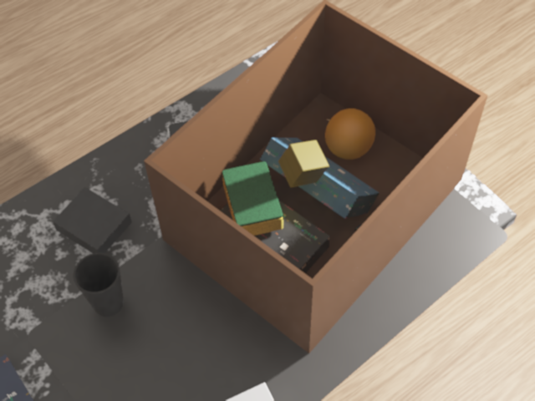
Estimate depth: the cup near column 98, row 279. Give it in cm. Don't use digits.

One hundred thirty-two centimetres

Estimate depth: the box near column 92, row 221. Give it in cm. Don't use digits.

One hundred thirty-nine centimetres

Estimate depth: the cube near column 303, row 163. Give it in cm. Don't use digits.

One hundred thirty centimetres

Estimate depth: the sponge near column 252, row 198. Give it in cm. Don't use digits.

One hundred thirty-four centimetres

